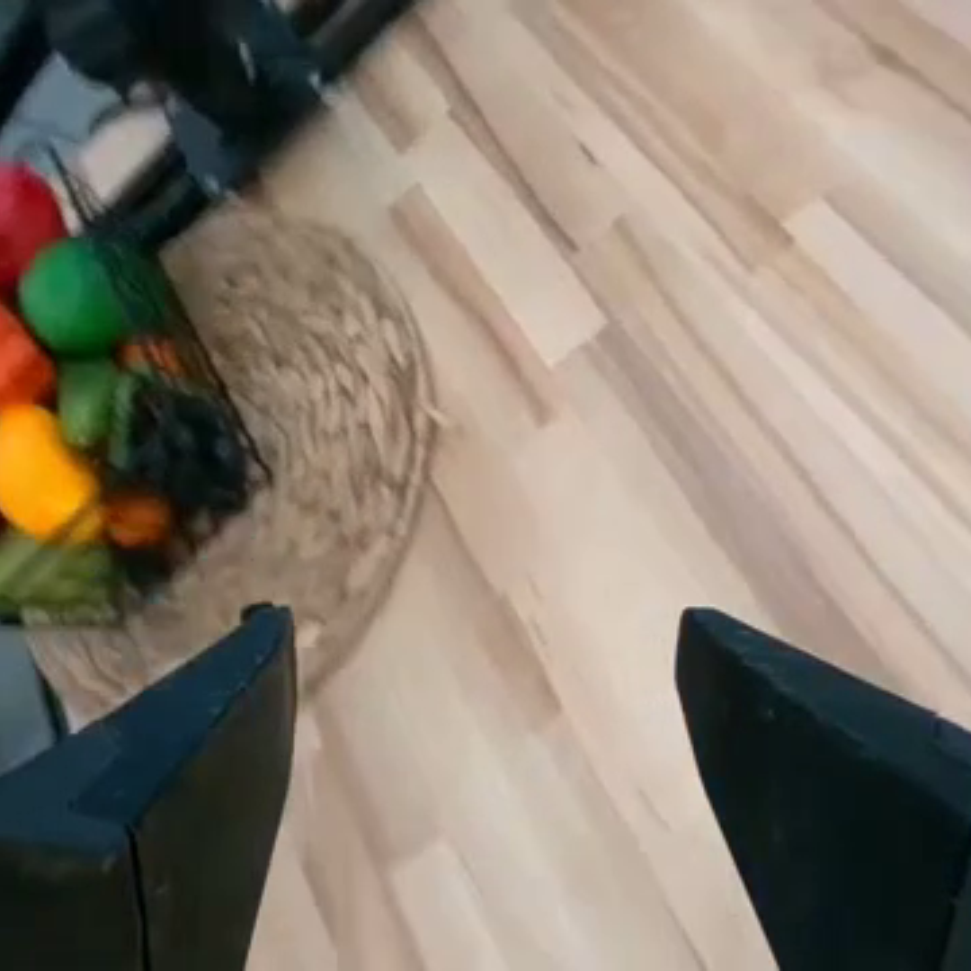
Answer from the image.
By how much, and which way, is the basket at <182, 467> off to the side of the gripper? Measure in cm. Number only. Positive means right.
-14.4

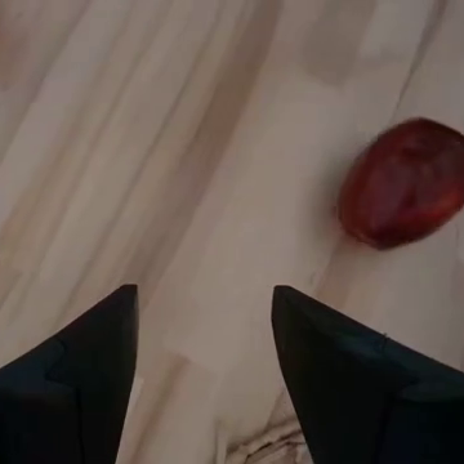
By how much, and which way, is the dark red apple at <410, 181> off to the side of the gripper? Measure in cm. Number only. Use signs: + is right.
13.9

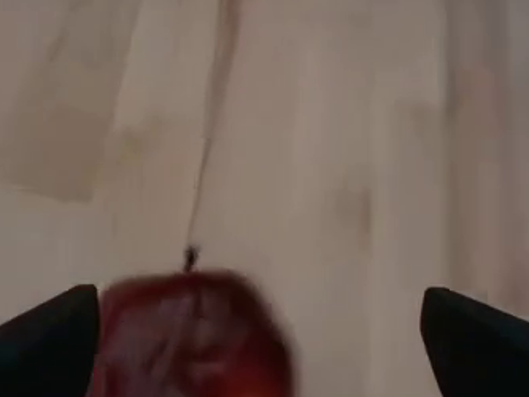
By how much, and which way, is the dark red apple at <191, 396> off to the side of the gripper? Measure in cm. Number only. Count right as positive.
-2.0

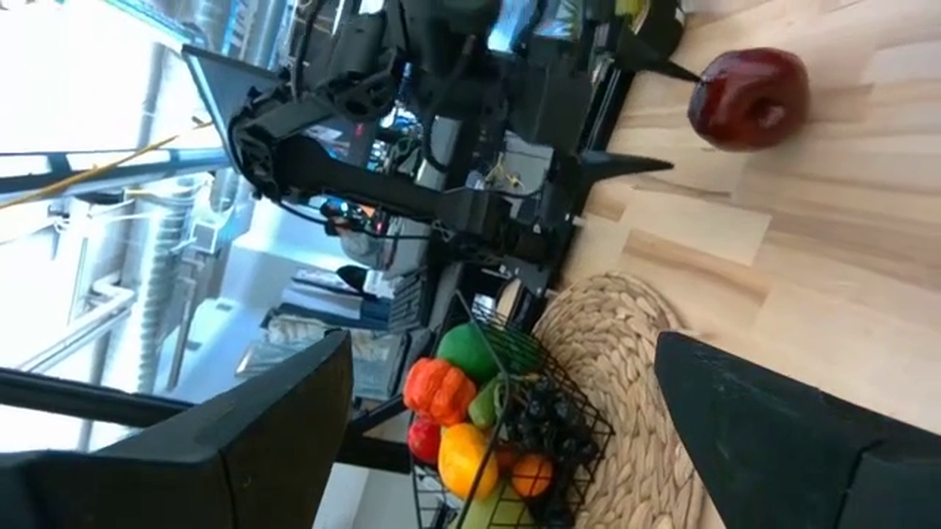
By how much, and which way, is the fruit at <438, 391> off to the side of the gripper? Measure in cm. Number only. Use signs: + is right.
-4.0

